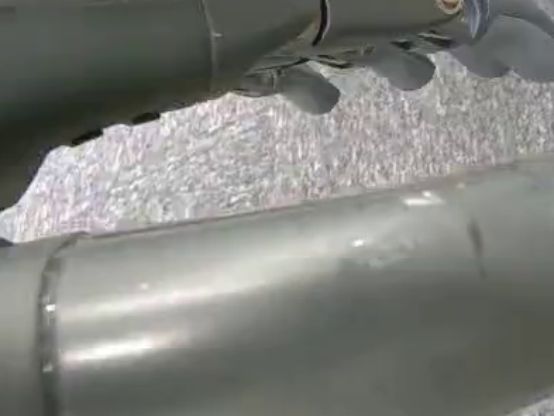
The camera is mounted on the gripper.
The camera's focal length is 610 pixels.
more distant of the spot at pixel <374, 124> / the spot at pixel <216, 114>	The spot at pixel <216, 114>
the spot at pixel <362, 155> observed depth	33.1 in
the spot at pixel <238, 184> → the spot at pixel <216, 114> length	6.1 in
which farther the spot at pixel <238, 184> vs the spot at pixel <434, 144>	The spot at pixel <238, 184>
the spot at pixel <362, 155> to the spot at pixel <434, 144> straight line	4.3 in
